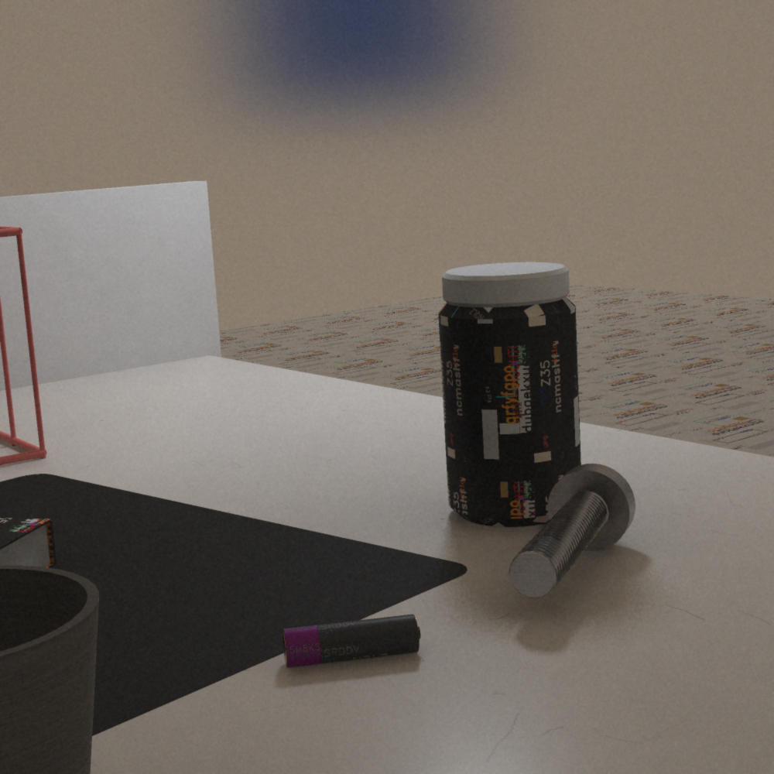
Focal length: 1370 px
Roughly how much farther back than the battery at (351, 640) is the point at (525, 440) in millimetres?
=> 149 millimetres
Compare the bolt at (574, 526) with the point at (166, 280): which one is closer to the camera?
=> The bolt at (574, 526)
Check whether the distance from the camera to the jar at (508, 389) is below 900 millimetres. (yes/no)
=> Yes
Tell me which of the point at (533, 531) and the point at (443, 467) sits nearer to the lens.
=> The point at (533, 531)
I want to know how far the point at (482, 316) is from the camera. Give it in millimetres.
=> 649 millimetres
